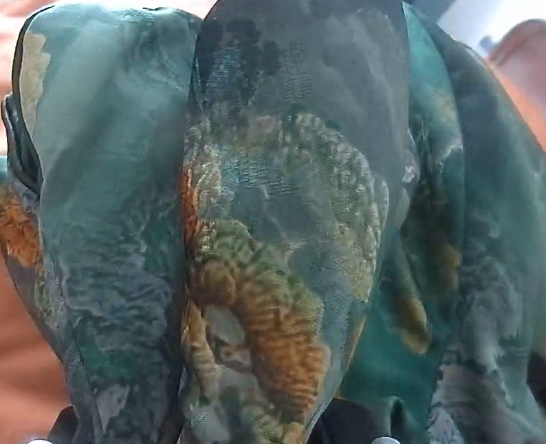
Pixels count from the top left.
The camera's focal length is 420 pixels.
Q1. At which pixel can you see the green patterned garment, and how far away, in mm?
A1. x=282, y=230, 76 mm

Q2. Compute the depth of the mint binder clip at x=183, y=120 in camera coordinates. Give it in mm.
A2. mint binder clip not found

